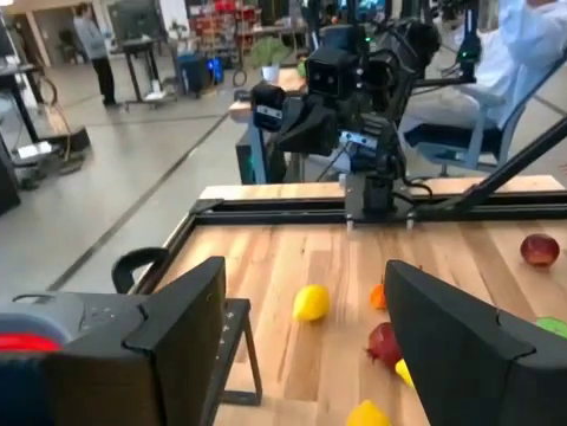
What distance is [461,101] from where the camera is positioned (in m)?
2.06

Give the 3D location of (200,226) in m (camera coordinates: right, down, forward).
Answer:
(-0.167, 0.027, 0.764)

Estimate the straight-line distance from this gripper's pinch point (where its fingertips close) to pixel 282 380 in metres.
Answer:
0.37

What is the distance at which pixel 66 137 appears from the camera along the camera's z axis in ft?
12.12

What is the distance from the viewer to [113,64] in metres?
5.44

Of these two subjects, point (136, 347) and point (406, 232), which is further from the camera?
point (406, 232)

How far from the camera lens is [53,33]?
5021 millimetres

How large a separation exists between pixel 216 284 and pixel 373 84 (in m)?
0.51

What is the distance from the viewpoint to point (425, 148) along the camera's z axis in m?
2.01

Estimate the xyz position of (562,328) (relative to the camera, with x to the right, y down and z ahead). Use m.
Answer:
(0.303, 0.125, 0.418)

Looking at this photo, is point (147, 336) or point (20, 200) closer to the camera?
point (147, 336)

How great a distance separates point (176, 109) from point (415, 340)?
5331 mm

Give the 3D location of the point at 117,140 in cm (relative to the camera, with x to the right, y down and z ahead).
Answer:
(-179.9, -78.6, 409.5)

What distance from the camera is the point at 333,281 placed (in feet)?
1.92

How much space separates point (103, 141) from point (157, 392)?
4.61 m

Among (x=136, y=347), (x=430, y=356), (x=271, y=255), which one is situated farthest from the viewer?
(x=271, y=255)

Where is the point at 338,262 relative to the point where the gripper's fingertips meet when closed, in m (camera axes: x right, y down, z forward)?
(0.082, 0.060, 0.517)

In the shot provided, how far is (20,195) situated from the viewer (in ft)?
10.04

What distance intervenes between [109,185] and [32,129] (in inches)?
51.95

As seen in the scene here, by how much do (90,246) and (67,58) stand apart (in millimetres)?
4281

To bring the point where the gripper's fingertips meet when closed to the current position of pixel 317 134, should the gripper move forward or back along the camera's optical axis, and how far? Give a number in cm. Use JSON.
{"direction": "forward", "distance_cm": 33.3}

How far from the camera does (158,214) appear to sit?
251.3cm

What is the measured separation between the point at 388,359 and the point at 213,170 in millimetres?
2769

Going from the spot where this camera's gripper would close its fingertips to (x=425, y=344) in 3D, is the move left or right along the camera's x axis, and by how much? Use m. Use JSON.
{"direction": "right", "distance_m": 0.024}

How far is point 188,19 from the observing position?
4.94m

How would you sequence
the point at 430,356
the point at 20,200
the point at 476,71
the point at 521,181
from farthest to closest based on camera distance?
the point at 20,200 > the point at 476,71 > the point at 521,181 > the point at 430,356
